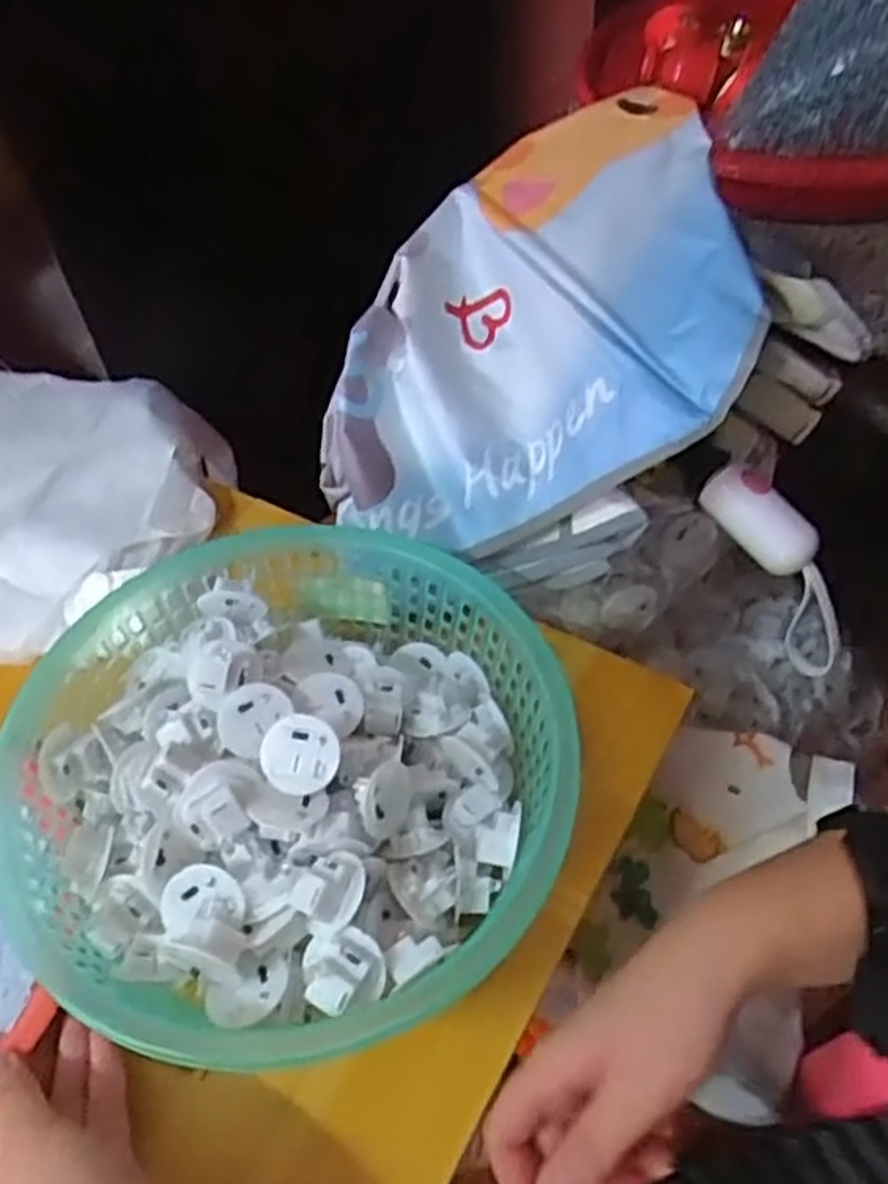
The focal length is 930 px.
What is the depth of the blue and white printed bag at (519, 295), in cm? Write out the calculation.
Opposite edges: (320, 490), (746, 253)
Physical size: about 25.5 cm
Size in pixels = sqrt((746 - 320)^2 + (490 - 253)^2) = 487 px
Distance from the camera = focal length * physical size / size in pixels = 930 * 25.5 / 487 = 48.7 cm
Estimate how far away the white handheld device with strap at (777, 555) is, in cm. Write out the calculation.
Opposite edges: (723, 466), (835, 662)
Physical size: about 11.7 cm
Size in pixels = sqrt((835 - 723)^2 + (662 - 466)^2) = 226 px
Distance from the camera = focal length * physical size / size in pixels = 930 * 11.7 / 226 = 48.1 cm
